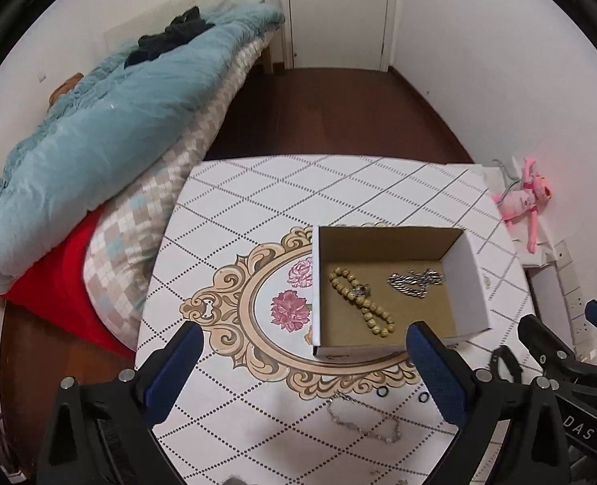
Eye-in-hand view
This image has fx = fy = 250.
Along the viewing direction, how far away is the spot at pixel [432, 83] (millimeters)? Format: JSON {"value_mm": 1149}
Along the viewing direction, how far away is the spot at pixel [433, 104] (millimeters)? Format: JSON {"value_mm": 1221}
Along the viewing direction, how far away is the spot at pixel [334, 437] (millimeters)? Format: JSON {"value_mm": 191}
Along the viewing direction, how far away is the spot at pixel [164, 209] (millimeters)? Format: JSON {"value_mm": 384}
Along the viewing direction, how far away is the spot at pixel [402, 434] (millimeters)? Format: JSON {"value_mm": 185}
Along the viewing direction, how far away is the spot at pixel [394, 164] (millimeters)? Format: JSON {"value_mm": 392}
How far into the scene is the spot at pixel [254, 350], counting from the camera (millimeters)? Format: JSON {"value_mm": 246}
